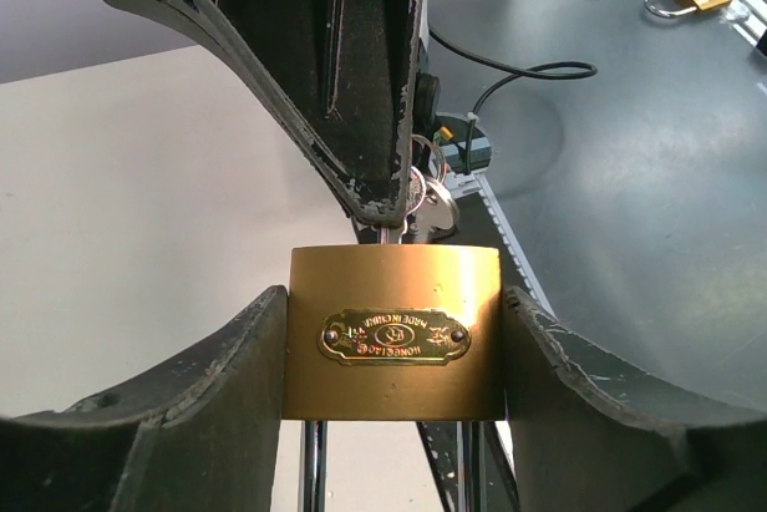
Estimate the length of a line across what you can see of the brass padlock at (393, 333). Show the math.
Physical size ≈ 4.4 cm
Endpoints: (393, 246), (393, 420)
Size in pixels = 420 − 246 = 174 px
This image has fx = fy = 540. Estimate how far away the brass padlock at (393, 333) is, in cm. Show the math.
Distance = focal length × physical size / size in pixels = 540 × 4.4 / 174 = 13.7 cm
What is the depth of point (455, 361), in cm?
13.4
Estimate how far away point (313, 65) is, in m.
0.148
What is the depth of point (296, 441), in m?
0.385
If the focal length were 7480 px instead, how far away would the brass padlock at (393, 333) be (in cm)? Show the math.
Distance = focal length × physical size / size in pixels = 7480 × 4.4 / 174 = 189.1 cm
